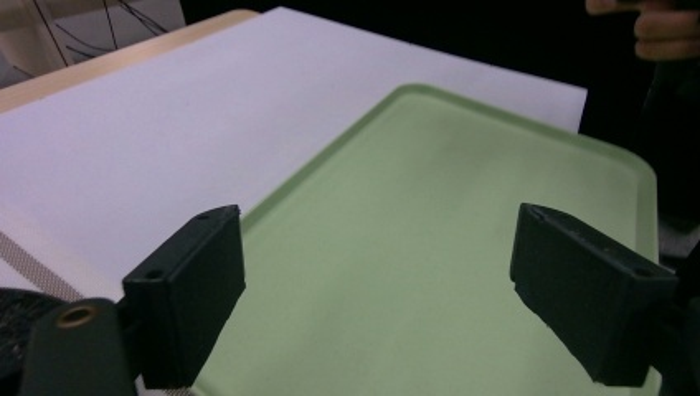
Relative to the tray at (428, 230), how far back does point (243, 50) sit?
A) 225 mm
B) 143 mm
A)
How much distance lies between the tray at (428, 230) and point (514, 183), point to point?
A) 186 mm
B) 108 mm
B)
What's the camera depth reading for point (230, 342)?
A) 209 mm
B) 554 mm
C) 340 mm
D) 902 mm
A)
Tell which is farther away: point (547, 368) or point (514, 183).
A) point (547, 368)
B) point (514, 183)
B)
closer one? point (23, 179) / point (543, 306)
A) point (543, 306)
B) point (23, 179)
A)
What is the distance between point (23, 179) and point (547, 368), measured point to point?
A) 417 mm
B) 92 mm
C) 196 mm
A)
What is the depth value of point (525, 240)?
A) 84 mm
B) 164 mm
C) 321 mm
A)
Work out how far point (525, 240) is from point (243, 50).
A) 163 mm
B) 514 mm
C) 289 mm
B)
